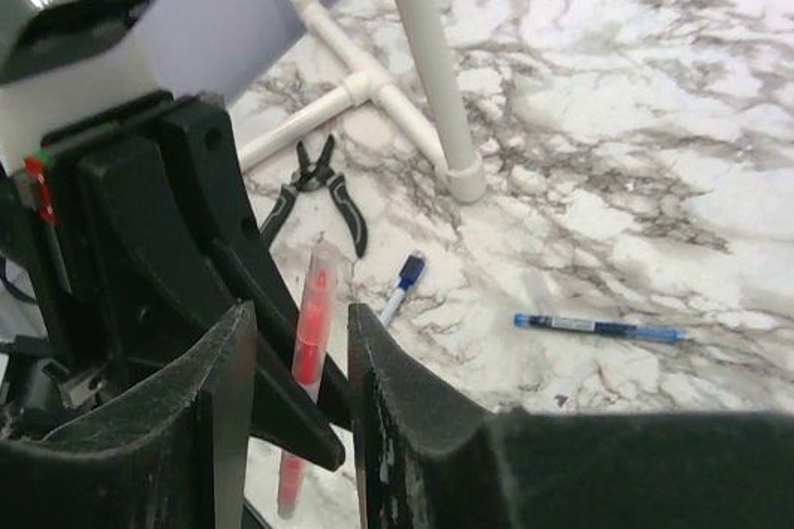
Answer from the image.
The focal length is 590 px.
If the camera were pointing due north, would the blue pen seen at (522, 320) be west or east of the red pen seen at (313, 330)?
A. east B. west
A. east
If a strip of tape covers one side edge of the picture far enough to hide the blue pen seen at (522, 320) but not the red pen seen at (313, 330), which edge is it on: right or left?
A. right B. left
A. right
